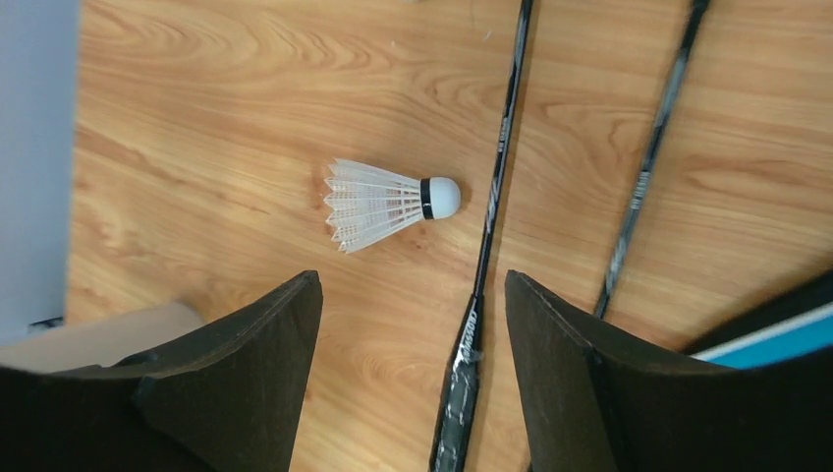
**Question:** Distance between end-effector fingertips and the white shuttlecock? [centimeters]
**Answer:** 11.4 centimeters

